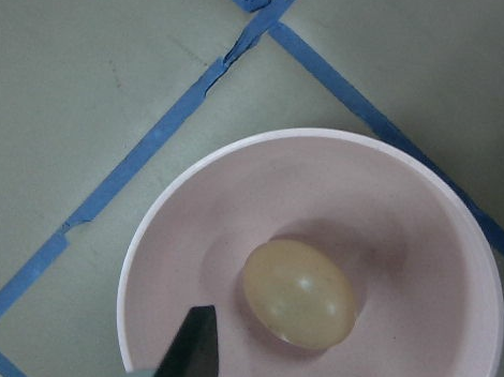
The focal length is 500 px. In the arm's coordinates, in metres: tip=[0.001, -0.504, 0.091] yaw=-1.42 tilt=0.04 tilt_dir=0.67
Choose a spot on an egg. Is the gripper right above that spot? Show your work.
Egg: pixel (298, 293)
Spot straight below the gripper: (349, 243)
Gap right in the picture ≈ -0.023 m
Gap up in the picture ≈ -0.012 m
Picture right, in the arm's axes = (cos(yaw), sin(yaw)) = (cos(-1.42), sin(-1.42)) = (0.150, -0.989)
Picture up, in the arm's axes = (-sin(yaw), cos(yaw)) = (0.989, 0.150)
Move = gap right · picture right + gap up · picture up = -0.023 · (0.150, -0.989) + (-0.012) · (0.989, 0.150) = (-0.015, 0.021) m
Goal = tip + move = (0.001, -0.504) + (-0.015, 0.021) = (-0.014, -0.483) m
Distance to move = √((-0.015)² + 0.021²) = 0.026 m
Lined up (within 0.02 m)? 0.026 ≥ 0.02, so no
